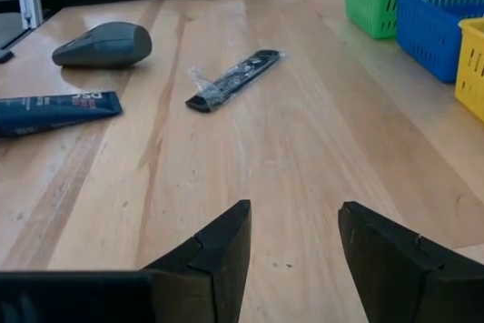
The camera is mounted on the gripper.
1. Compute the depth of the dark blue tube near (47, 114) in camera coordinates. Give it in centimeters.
I'd estimate 22.8 cm.
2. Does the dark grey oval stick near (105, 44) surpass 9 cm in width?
no
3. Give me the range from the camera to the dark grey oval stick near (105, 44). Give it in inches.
It's roughly 11.4 in from the lens.
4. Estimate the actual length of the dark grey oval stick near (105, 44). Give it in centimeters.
around 9.4 cm
